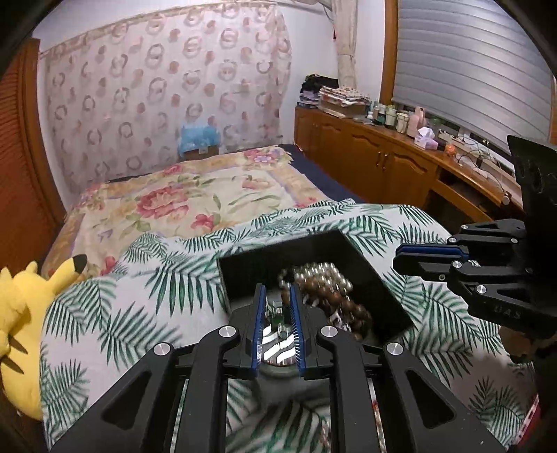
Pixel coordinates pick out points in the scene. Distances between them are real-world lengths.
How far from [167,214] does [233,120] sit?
1334mm

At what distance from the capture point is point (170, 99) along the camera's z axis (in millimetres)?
1357

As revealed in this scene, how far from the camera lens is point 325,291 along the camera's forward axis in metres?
0.196

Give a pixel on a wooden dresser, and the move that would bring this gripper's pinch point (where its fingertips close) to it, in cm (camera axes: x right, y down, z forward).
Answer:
[400,167], offset (75.5, -46.5, 98.4)

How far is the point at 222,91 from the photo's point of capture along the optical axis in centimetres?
151.8

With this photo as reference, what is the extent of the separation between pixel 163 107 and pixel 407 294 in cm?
198.4

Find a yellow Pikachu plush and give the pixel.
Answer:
(24,313)

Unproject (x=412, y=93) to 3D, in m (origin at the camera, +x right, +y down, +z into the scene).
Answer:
(1.076, -1.154, 1.168)

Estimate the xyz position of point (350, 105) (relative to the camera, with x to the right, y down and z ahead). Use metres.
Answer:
(0.544, -0.994, 1.331)

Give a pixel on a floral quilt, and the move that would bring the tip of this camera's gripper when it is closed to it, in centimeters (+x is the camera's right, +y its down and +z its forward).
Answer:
(181,198), offset (-44.4, -21.2, 77.1)

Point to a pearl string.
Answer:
(323, 273)

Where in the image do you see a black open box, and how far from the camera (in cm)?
[365, 265], 18.7 cm

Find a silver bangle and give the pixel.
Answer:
[278,348]

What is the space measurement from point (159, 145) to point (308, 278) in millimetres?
1918

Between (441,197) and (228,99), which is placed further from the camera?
(228,99)

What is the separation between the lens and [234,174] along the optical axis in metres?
1.074

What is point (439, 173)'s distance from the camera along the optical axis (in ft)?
2.940

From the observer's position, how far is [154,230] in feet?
2.366

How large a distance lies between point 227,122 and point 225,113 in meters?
0.094

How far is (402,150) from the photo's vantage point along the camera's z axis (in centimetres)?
106.7

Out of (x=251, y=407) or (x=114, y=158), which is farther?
(x=114, y=158)

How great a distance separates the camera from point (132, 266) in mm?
481

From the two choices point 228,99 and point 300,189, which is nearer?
point 300,189
